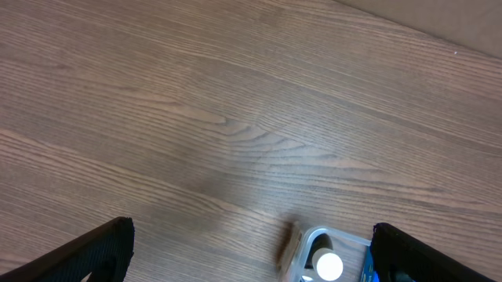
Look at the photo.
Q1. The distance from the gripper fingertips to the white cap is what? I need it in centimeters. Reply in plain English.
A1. The gap between the jaw tips and the white cap is about 22 centimetres.

